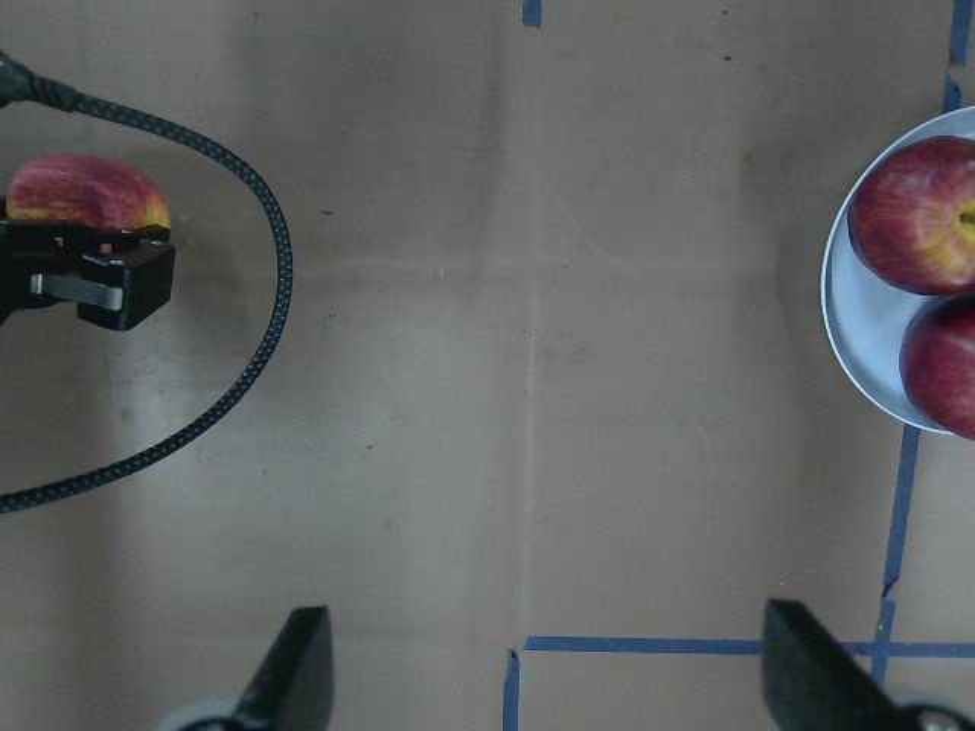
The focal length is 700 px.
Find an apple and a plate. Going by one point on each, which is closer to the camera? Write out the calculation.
Apple: pixel (911, 209), depth ≈ 33.7 cm
Plate: pixel (869, 312), depth ≈ 40.8 cm
Compare the depths: 33.7 < 40.8
Closer: apple
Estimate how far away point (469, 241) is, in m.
0.41
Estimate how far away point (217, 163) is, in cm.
40.0
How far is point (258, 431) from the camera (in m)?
0.43
